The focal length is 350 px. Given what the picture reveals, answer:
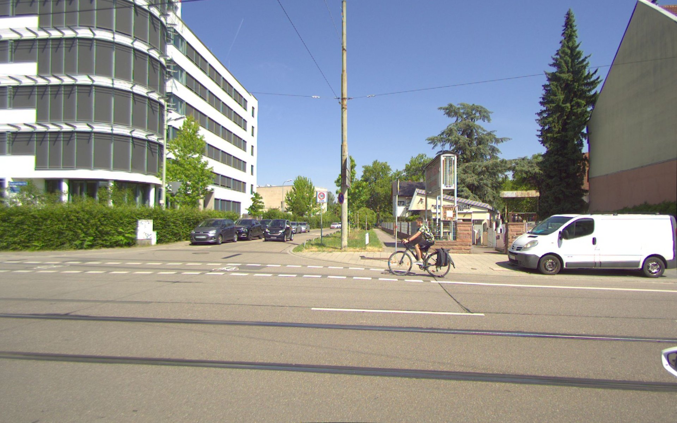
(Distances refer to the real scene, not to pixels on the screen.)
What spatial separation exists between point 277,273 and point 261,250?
6.75 metres

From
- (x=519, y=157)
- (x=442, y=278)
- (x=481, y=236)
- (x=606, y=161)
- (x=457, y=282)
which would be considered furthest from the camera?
(x=519, y=157)

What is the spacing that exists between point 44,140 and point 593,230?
31423 millimetres

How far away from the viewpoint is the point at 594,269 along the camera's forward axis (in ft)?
39.7

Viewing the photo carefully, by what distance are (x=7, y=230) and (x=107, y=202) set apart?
6.16 metres

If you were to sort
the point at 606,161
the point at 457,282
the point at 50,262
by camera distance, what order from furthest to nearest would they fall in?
1. the point at 606,161
2. the point at 50,262
3. the point at 457,282

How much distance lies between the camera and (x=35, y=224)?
15.3 meters

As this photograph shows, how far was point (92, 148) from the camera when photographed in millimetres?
23665

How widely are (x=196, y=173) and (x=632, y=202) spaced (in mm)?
30962

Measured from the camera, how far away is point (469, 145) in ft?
228

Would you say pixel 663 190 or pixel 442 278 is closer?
pixel 442 278

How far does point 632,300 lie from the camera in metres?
7.12

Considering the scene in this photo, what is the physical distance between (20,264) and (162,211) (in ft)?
29.4

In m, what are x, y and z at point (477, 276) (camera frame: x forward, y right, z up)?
(10.38, 4.08, -1.79)

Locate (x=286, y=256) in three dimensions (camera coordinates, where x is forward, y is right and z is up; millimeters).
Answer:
(14163, -2226, -1667)

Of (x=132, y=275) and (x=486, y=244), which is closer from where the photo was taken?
(x=132, y=275)

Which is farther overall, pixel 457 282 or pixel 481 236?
pixel 481 236

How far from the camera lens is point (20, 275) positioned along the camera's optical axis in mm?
8981

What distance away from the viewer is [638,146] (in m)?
23.4

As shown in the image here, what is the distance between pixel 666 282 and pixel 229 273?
12.5 meters

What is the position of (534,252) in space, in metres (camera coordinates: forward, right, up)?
(11.42, 6.34, -1.23)

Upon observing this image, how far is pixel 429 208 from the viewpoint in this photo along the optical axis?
3212cm

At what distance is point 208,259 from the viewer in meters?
12.8
